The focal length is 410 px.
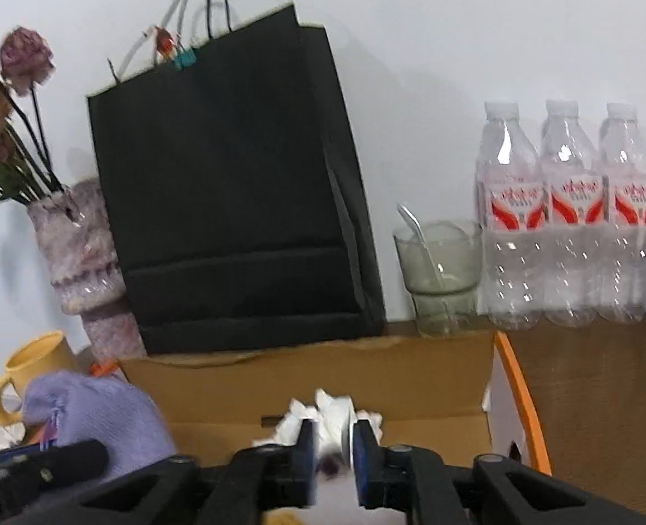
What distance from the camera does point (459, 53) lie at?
0.361 m

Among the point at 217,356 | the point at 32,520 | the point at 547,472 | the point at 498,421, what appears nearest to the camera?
the point at 32,520

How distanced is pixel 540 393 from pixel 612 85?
320mm

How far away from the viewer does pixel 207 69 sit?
32.6 centimetres

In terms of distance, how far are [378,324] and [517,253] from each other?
15.2 centimetres

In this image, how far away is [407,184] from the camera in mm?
424

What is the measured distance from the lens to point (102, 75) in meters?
0.457

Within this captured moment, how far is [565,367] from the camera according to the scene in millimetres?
312

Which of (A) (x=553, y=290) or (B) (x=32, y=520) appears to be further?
(A) (x=553, y=290)

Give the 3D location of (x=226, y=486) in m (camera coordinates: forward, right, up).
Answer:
(0.071, -0.019, -0.043)

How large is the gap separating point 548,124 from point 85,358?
2.106ft

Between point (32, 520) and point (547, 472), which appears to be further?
point (547, 472)

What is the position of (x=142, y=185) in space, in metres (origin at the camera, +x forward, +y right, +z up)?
(0.376, -0.175, 0.080)

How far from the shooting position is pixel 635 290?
13.76 inches

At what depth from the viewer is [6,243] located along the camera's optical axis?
0.619m

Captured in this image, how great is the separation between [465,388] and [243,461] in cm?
23.5

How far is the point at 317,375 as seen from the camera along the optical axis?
30.0 cm

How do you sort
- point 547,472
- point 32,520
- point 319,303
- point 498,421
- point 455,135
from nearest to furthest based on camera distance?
point 32,520 → point 547,472 → point 498,421 → point 319,303 → point 455,135

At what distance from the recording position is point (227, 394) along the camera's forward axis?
1.063 feet

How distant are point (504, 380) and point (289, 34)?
28.7 cm

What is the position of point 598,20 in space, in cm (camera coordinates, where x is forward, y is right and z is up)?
(30.1, 27.2, 26.4)

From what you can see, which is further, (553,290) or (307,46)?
(553,290)

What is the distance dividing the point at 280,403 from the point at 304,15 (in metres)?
0.383
